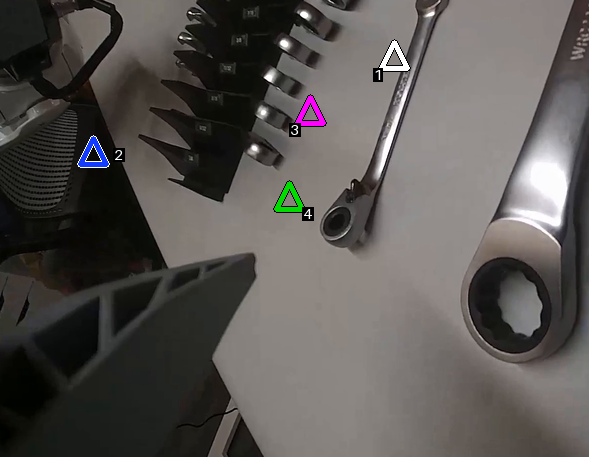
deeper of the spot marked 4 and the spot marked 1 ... spot marked 4
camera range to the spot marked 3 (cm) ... 25.4
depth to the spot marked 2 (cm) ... 169.2
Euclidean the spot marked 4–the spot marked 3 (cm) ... 4.6
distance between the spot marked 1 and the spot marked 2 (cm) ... 164.6
